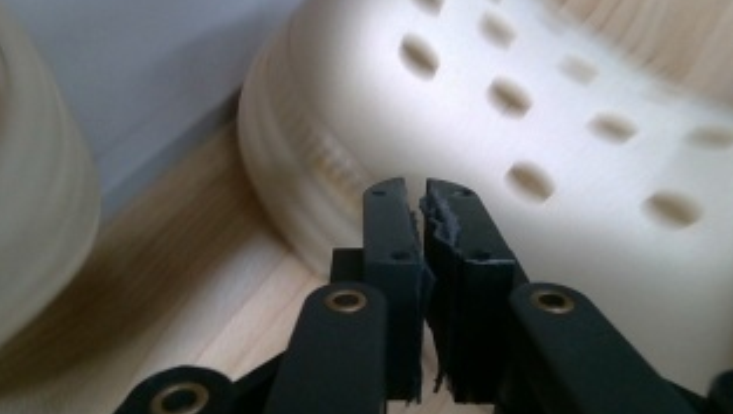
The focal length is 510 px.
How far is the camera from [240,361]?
13.7 centimetres

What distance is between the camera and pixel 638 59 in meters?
0.251

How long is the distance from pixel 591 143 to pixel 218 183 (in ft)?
0.342

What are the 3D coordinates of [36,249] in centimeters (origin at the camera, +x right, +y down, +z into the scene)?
(-6.2, 0.8, 9.4)

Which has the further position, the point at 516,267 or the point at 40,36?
the point at 40,36

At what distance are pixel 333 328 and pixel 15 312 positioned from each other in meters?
0.071

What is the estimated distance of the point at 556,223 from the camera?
98 mm

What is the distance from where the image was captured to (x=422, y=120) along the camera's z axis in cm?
11.7

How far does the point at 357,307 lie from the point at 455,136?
0.057 meters

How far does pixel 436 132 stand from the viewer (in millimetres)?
114

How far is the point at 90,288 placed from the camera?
132 millimetres

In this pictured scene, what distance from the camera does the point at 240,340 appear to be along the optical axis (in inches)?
5.48

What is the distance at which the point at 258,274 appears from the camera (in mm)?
148

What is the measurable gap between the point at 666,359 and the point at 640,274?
0.053ft

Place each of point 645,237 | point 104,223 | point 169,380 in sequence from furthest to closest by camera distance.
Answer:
point 104,223, point 645,237, point 169,380

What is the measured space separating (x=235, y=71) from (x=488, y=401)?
126mm

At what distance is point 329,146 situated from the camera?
4.93 inches

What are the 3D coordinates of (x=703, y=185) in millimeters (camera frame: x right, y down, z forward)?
(72, -5, 108)

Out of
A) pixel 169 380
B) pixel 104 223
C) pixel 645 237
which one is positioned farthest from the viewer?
pixel 104 223

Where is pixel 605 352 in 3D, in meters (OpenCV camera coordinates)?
(0.028, 0.017, 0.060)

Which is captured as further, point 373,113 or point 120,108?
point 120,108

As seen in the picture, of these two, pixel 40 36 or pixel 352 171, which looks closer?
pixel 352 171

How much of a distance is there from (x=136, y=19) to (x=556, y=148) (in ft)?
0.430
